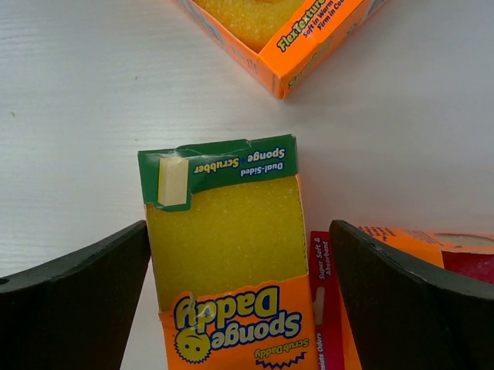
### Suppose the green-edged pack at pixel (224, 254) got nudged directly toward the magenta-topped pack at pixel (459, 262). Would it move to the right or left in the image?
right

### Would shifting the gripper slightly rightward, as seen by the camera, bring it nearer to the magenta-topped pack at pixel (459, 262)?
yes

